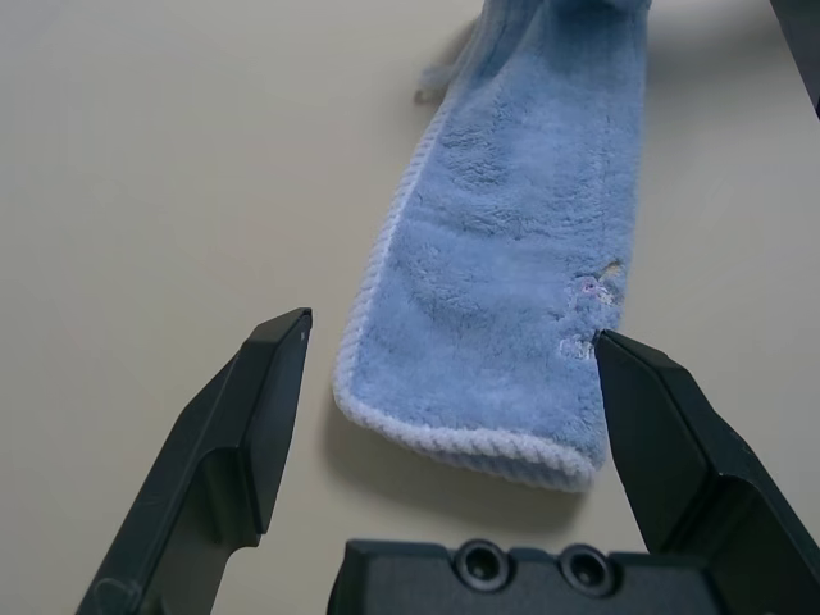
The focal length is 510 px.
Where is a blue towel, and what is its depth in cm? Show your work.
Position in the image: (496, 276)
Endpoints: (387, 218), (629, 248)
Size in pixels = sqrt((629 - 387)^2 + (248 - 218)^2) = 244 px
Real size ≈ 11.2 cm
Depth = focal length * real size / size in pixels = 510 * 11.2 / 244 = 23.4 cm
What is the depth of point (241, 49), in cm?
34.9
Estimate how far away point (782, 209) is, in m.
0.245
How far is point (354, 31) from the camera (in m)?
0.352
